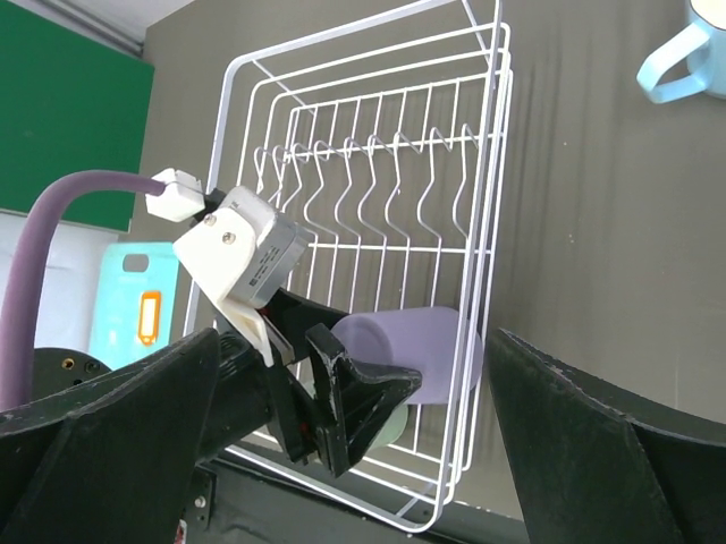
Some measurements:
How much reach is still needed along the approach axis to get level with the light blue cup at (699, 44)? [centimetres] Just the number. 18.8
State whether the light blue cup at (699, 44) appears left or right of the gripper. right
